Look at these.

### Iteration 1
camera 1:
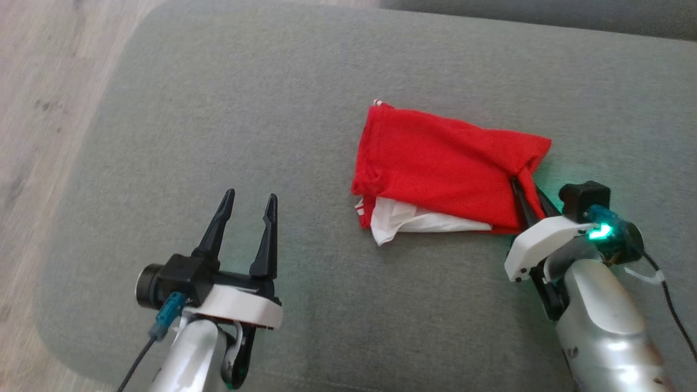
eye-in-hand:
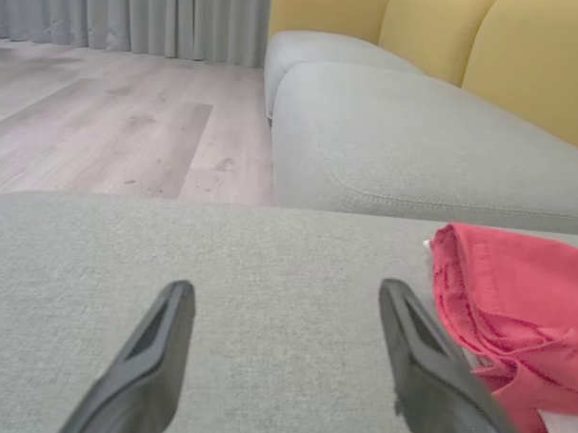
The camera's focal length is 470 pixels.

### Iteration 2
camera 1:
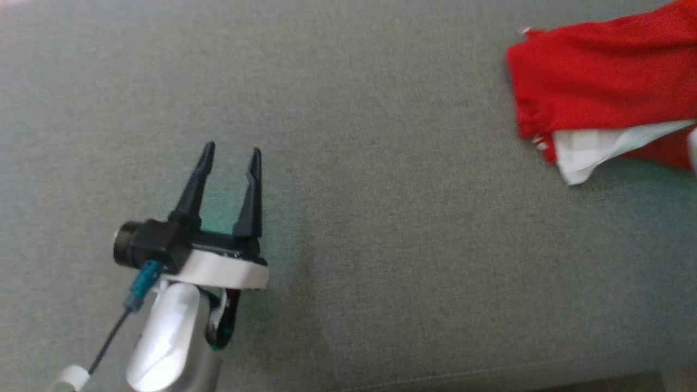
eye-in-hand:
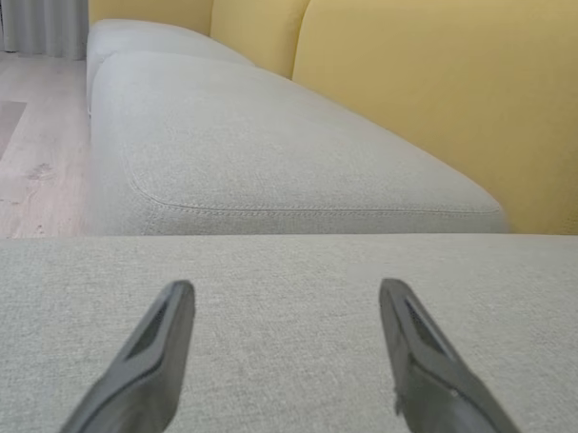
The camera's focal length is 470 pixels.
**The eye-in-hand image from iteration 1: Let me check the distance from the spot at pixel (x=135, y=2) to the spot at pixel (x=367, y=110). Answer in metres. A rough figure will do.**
3.06 m

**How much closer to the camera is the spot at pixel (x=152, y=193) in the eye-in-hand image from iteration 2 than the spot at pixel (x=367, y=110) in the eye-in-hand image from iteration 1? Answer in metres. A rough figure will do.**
0.37 m

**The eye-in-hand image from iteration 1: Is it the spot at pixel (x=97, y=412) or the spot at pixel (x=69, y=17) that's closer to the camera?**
the spot at pixel (x=97, y=412)

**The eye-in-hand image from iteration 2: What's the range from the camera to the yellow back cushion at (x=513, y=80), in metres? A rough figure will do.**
0.76 m

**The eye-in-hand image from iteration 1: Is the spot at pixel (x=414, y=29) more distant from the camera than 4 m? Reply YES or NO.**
NO

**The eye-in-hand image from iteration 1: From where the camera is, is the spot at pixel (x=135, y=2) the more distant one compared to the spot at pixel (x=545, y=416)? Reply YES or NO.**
YES

